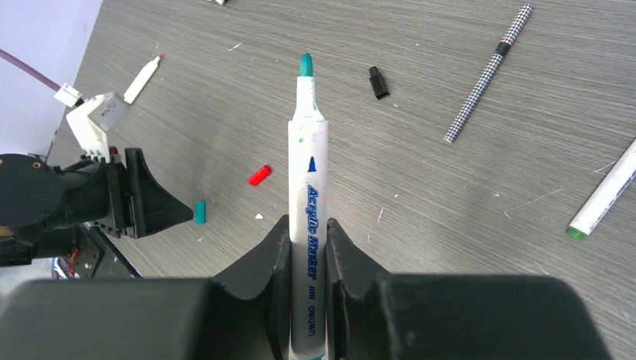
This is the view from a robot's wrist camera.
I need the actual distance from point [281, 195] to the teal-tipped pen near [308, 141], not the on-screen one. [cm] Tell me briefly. Somewhere around 29.3 centimeters.
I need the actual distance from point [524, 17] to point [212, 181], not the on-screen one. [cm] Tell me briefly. Somewhere around 38.9 centimeters.
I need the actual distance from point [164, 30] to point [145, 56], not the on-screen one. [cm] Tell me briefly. Somewhere around 5.9 centimeters.
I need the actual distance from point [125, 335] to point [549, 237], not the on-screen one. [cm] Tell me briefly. Somewhere around 30.6 centimeters.
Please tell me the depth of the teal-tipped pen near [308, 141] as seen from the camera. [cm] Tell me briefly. 10.2 centimeters or so.
